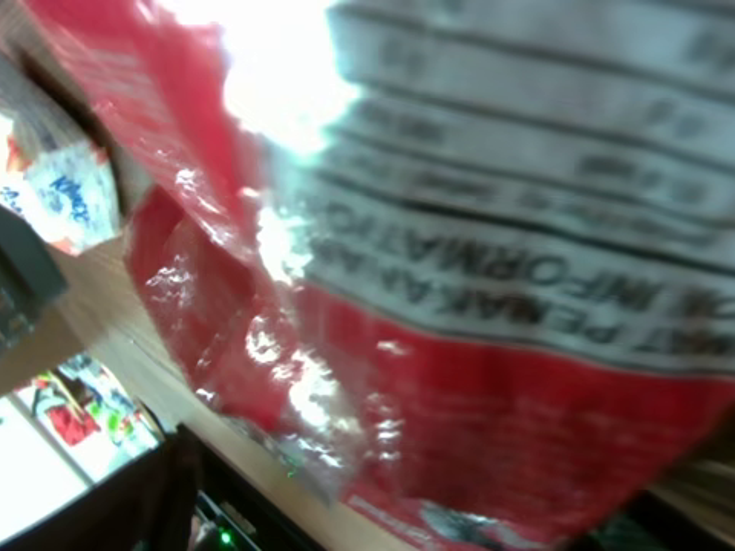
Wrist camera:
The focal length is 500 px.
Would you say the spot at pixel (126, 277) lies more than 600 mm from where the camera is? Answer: No
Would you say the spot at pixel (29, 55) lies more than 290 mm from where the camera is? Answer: No
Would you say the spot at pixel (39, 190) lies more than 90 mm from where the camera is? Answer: Yes
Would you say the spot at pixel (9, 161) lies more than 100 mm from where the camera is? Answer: Yes
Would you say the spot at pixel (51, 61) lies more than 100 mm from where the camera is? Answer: Yes
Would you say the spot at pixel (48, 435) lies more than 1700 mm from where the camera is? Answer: Yes
